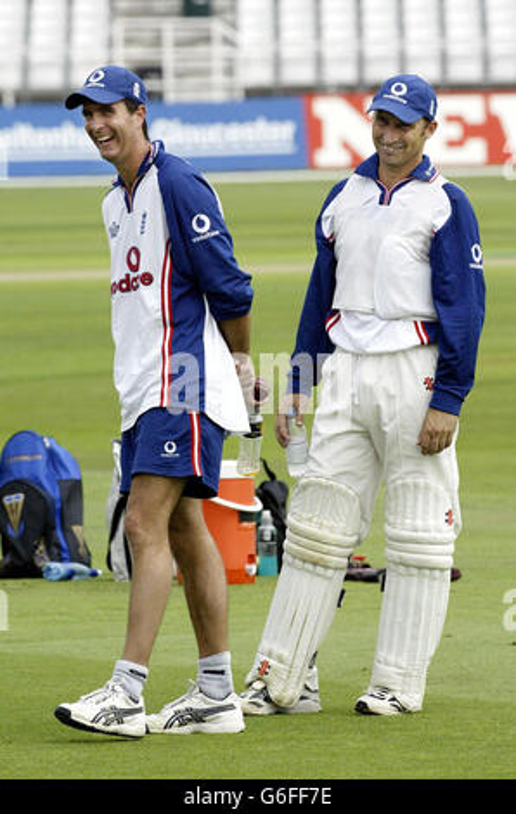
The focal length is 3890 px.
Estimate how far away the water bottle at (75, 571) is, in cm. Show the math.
Edges: (42, 571), (100, 571)
Actual size ≈ 28.2 cm
Size in the image = 100 - 42 = 58 px
Distance = focal length × actual size / size in the image = 3890 × 28.2 / 58 = 1891.3 cm
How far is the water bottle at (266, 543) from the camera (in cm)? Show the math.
Edges: (266, 509), (267, 576)
Actual size ≈ 32.7 cm
Size in the image = √((267 - 266)² + (576 - 509)²) = 67 px
Distance = focal length × actual size / size in the image = 3890 × 32.7 / 67 = 1898.6 cm
